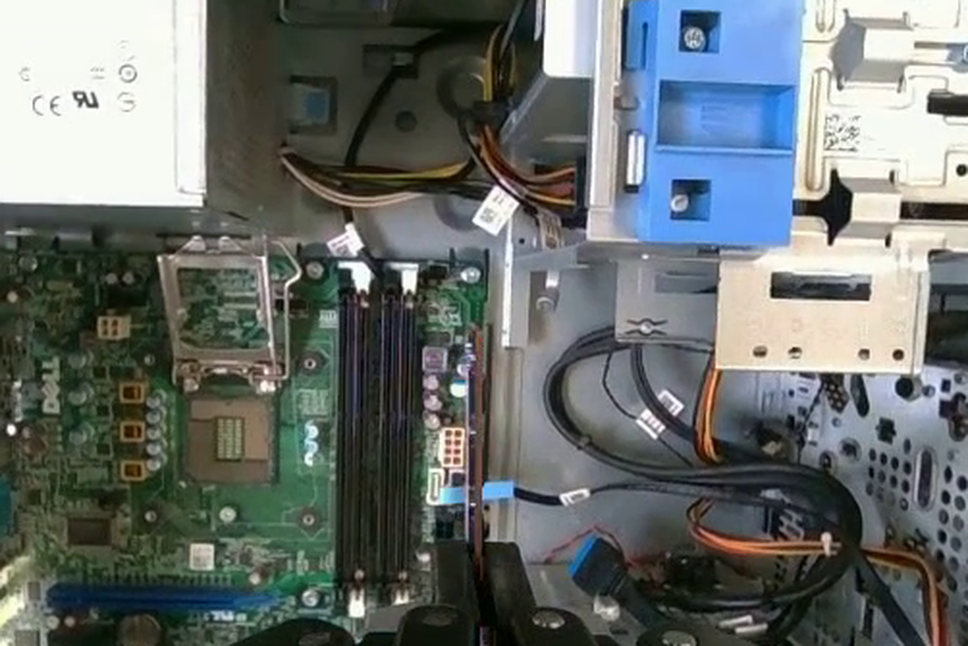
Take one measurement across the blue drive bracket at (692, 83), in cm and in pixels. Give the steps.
Actual size ≈ 4.4 cm
Edges: (628, 80), (797, 89)
Size in the image = sqrt((797 - 628)^2 + (89 - 80)^2) = 169 px
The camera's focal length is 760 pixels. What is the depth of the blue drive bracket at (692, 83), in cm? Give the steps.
Distance from the camera = focal length * actual size / size in the image = 760 * 4.4 / 169 = 19.8 cm
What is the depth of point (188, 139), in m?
0.207
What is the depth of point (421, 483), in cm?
36.4
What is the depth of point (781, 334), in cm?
21.4
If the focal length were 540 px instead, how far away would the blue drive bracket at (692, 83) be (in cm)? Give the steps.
Distance from the camera = focal length * actual size / size in the image = 540 * 4.4 / 169 = 14.1 cm
